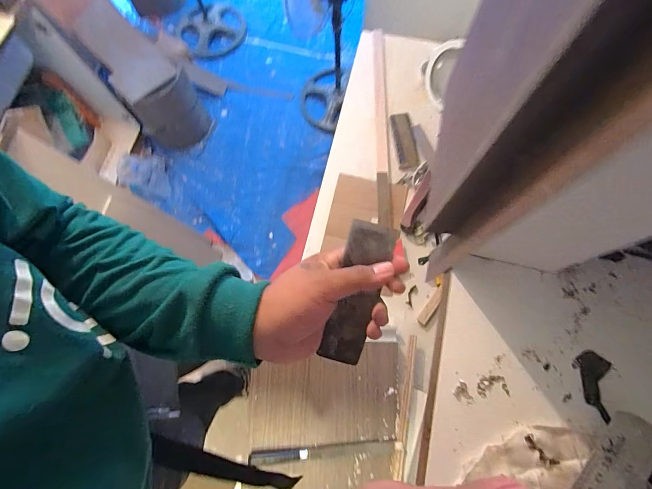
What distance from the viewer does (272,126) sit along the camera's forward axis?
1972 mm

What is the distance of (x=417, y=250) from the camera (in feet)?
2.877

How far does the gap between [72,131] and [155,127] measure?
0.379 metres

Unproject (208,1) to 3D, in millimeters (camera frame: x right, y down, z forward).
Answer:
(-755, -1559, 2125)

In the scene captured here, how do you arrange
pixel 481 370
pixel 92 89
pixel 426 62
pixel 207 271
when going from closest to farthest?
pixel 481 370
pixel 207 271
pixel 426 62
pixel 92 89

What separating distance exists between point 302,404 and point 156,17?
2.675 m

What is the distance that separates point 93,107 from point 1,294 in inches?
75.13

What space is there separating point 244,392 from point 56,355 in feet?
3.223

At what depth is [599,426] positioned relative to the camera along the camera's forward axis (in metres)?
0.211

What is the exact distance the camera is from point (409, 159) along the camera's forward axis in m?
0.933

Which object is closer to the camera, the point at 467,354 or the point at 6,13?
the point at 467,354

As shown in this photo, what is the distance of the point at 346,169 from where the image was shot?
933mm

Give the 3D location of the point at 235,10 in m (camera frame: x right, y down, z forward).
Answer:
(-0.582, -1.507, 2.130)

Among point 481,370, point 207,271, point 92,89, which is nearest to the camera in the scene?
point 481,370

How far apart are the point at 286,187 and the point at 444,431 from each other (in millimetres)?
1766

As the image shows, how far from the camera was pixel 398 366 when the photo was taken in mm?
765

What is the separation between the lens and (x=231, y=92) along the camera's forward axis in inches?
78.40

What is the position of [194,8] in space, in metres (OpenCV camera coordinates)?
(-0.874, -1.568, 2.200)

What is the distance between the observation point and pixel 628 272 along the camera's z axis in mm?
241

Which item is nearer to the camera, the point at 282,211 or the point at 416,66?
the point at 416,66

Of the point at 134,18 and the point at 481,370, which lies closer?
the point at 481,370

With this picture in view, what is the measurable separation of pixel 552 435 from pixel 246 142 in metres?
2.009

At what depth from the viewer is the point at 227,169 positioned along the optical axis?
1939 millimetres
